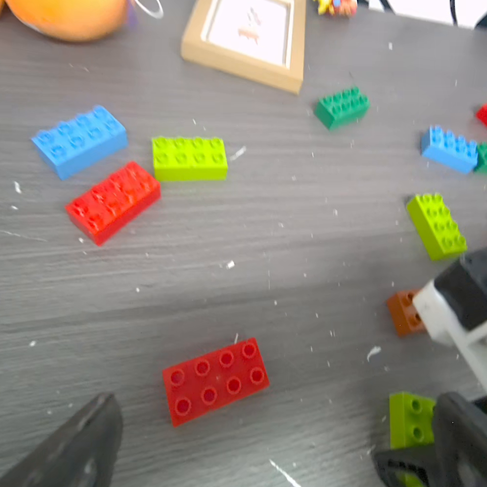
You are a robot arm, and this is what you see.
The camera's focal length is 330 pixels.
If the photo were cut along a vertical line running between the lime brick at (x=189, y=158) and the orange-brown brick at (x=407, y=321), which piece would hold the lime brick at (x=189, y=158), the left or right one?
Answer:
left
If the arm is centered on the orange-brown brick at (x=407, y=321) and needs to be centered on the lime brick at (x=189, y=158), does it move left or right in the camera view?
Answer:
left
